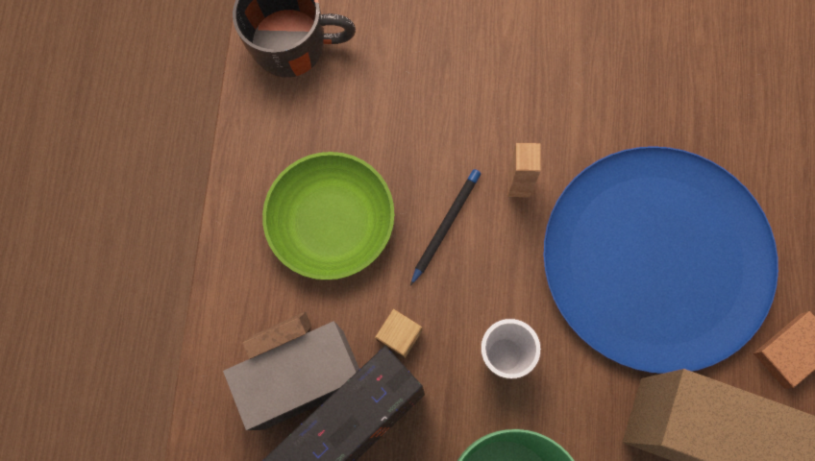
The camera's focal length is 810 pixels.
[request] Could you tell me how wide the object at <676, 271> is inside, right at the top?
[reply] 19.4 centimetres
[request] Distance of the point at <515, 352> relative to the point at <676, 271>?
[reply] 15.5 centimetres
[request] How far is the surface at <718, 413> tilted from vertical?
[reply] 90°
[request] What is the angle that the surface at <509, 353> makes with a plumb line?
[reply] 90°
